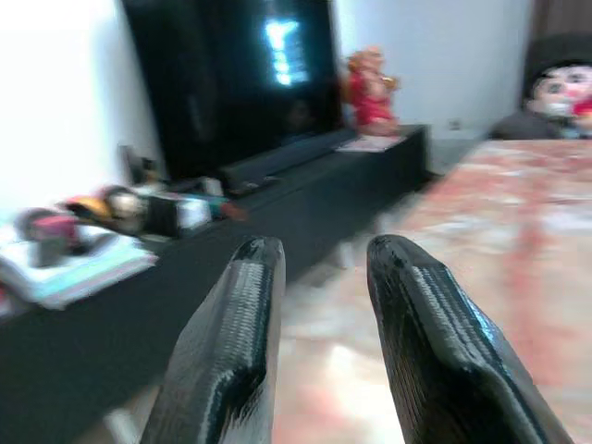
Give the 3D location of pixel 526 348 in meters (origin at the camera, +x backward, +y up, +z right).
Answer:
(-0.254, -0.089, 0.154)

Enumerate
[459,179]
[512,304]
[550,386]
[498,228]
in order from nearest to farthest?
[550,386] < [512,304] < [498,228] < [459,179]

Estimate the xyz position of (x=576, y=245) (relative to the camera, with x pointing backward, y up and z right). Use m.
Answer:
(-0.367, -0.028, 0.271)

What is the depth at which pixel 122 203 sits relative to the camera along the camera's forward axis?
3.598ft

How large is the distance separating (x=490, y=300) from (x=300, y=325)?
15.8 cm

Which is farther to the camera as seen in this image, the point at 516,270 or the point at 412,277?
the point at 516,270

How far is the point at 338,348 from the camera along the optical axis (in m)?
0.281

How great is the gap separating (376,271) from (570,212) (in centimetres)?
45.4

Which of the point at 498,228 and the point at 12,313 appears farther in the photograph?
the point at 12,313

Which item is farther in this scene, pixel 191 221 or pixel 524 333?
pixel 191 221

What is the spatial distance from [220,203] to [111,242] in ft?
0.956

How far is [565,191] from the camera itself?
492 millimetres

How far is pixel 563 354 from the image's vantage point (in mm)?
244

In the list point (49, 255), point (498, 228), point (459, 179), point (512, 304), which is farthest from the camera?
point (49, 255)

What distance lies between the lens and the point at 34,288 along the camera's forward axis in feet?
2.398

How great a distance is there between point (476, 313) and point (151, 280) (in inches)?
35.89

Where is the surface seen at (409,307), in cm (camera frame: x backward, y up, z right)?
(-6.7, -1.6, 2.0)

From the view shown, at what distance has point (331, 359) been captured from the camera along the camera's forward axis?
272mm

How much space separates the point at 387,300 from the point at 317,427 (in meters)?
0.174

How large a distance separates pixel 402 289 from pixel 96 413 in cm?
101.0

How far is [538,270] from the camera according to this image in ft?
1.106

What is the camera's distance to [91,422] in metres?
0.842

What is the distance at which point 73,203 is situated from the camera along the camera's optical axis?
84.0cm
